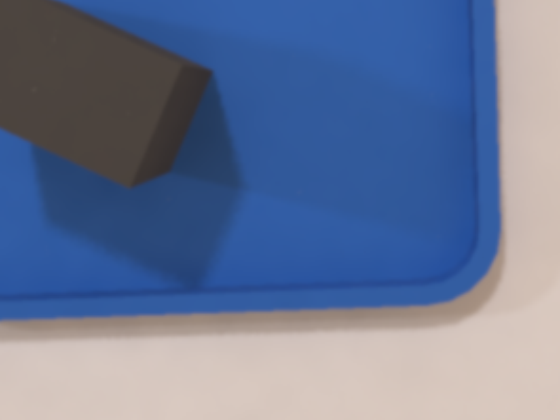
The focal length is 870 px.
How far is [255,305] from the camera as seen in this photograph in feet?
1.120

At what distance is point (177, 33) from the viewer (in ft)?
1.127

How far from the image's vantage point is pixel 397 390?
35.8cm

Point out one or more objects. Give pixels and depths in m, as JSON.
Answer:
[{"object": "block", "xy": [80, 86], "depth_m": 0.285}]

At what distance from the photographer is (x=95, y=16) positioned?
1.133 feet

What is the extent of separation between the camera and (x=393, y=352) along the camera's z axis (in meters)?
0.356

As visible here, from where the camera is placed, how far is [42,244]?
360 millimetres
